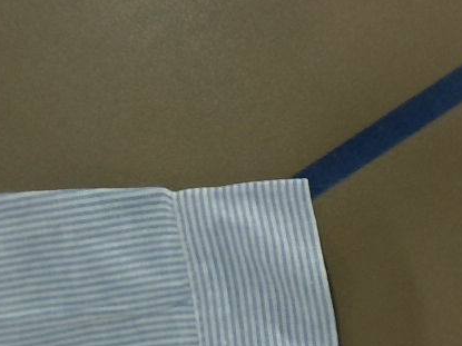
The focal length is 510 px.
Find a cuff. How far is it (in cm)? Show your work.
Position in the image: (255, 313)
Edge pixels: (202, 331), (334, 312)
Span in the image = √((334 − 202)² + (331 − 312)²) = 133 px
Real span ≈ 4.3 cm
Depth = focal length × real span ÷ span in the image = 510 × 4.3 ÷ 133 = 16.5 cm
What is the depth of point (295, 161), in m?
0.169
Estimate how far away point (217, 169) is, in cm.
17.1
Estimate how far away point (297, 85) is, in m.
0.169
